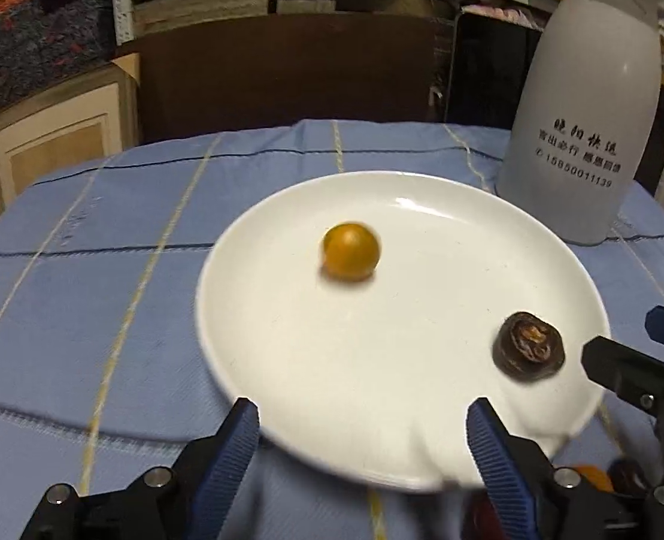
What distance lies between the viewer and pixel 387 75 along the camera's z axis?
93.8 cm

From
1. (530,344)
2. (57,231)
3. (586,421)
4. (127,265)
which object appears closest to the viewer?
(586,421)

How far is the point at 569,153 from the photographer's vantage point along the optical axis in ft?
0.87

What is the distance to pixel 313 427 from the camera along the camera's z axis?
16.1 centimetres

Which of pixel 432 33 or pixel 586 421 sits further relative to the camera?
pixel 432 33

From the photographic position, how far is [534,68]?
26.9 cm

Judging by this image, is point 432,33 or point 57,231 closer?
point 57,231

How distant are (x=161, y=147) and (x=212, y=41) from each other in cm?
60.1

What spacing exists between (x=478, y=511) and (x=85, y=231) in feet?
1.30

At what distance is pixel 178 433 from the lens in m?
0.17

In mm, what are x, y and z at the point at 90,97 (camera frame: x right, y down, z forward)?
(-696, -511, 805)

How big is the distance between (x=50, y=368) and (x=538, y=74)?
0.46 m

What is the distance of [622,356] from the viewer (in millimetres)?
101

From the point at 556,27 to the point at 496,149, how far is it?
22.6 centimetres

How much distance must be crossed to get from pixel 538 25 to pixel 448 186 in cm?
108.7

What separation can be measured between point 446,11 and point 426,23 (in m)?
0.13

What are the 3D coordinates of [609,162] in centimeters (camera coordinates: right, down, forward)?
(24.0, -10.4, 24.8)

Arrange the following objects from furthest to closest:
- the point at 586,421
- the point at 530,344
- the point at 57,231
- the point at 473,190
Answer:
the point at 57,231
the point at 473,190
the point at 530,344
the point at 586,421

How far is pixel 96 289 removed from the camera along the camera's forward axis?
0.831ft

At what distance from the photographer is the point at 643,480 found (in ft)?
0.36

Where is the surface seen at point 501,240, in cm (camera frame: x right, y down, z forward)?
(13.6, -2.6, 27.5)

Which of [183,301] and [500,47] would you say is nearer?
[183,301]

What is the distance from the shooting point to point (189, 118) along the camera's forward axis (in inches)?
36.99
